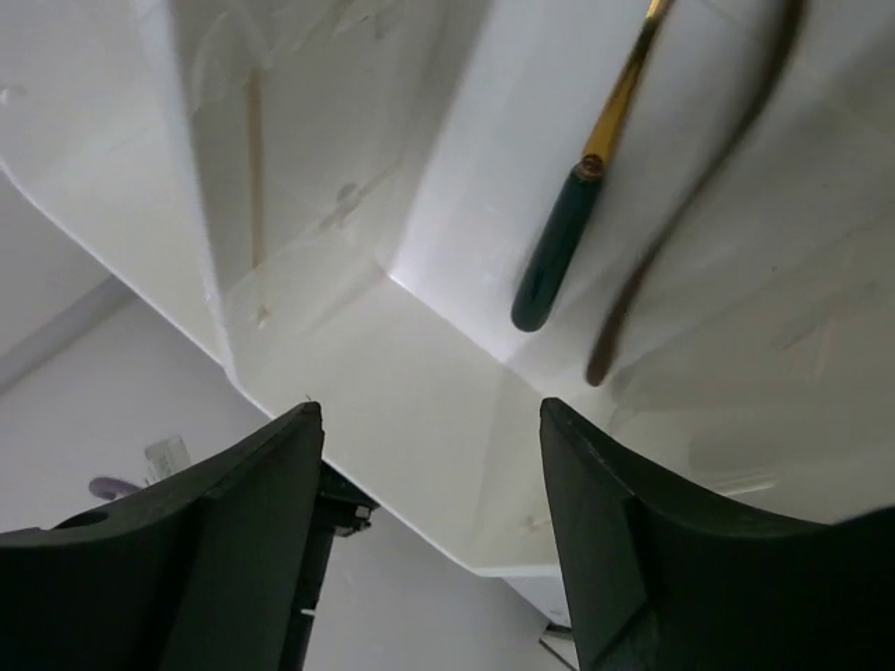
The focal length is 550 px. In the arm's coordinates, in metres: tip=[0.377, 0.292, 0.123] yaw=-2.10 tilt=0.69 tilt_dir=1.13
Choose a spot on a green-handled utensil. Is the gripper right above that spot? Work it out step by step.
Green-handled utensil: at (541, 280)
Spot straight below the gripper: (576, 255)
Offset right in the picture: about -0.009 m
Offset up in the picture: about -0.013 m
Picture right, in the arm's axes = (cos(yaw), sin(yaw)) = (cos(-2.10), sin(-2.10)) = (-0.505, -0.863)
Picture up, in the arm's axes = (-sin(yaw), cos(yaw)) = (0.863, -0.505)
Move = offset right * picture right + offset up * picture up = -0.009 * (-0.505, -0.863) + (-0.013) * (0.863, -0.505) = (-0.007, 0.014) m
New position = tip + move = (0.377, 0.292) + (-0.007, 0.014) = (0.370, 0.306) m
Distance to move = sqrt((-0.007)^2 + 0.014^2) = 0.016 m
Lined up (within 0.02 m)? 0.016 < 0.02, so yes
